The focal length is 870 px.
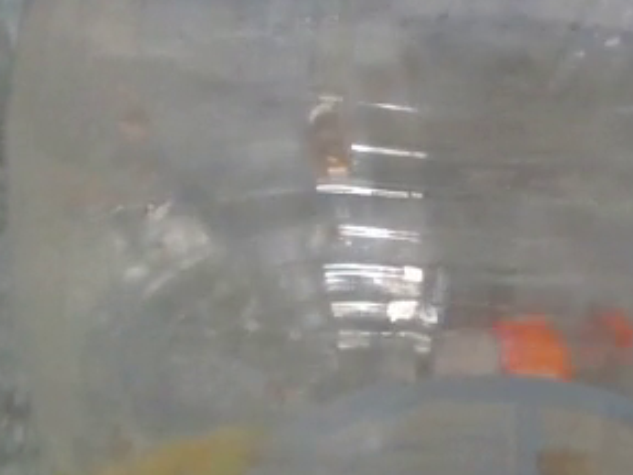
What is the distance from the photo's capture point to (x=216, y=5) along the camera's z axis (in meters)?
0.24

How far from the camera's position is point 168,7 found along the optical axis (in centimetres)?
24.7

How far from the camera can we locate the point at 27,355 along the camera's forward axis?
15.54 inches

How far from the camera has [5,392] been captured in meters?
0.39

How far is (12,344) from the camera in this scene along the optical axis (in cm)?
39.6
